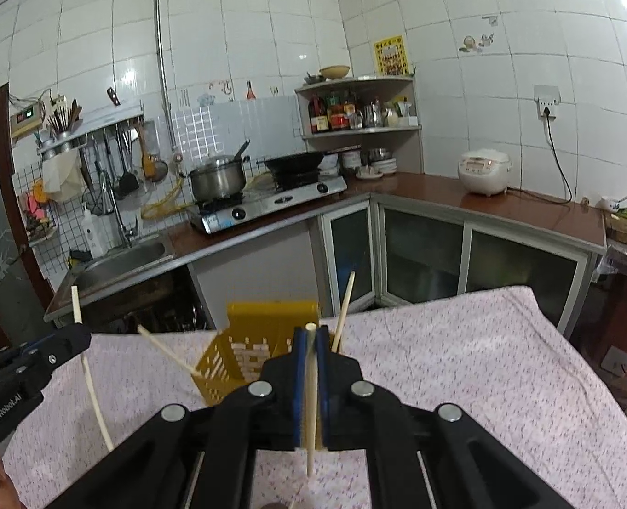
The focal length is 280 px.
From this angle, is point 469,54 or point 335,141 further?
point 335,141

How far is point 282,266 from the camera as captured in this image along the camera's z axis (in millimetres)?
1271

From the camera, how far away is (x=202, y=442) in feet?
0.203

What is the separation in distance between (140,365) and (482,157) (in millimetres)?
1404

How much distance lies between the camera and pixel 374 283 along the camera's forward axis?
1.588 metres

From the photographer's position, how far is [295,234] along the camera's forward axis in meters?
1.268

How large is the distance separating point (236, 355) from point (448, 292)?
3.764 ft

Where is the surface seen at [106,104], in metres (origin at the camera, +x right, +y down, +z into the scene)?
(-1.045, -0.776, 1.001)

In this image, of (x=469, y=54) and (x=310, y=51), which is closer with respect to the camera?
(x=469, y=54)

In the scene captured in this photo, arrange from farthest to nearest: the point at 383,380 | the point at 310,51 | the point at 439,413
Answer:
the point at 310,51, the point at 383,380, the point at 439,413

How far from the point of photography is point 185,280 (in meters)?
1.062

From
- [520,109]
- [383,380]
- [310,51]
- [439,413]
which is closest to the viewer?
[439,413]

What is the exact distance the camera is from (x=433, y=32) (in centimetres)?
117.8

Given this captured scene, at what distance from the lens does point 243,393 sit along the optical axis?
0.076 metres

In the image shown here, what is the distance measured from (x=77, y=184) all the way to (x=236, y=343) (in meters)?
1.260

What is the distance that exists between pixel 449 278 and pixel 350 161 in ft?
3.329

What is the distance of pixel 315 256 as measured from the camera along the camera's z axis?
1365mm

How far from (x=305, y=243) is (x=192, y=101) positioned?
0.992 m

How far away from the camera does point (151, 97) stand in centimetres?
113.1

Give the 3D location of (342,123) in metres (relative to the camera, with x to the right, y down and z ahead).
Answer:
(0.180, -0.796, 1.583)

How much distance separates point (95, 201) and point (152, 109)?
0.553 m

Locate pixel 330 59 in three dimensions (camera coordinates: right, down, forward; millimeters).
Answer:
(127, -1393, 1677)

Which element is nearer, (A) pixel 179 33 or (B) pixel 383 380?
(B) pixel 383 380
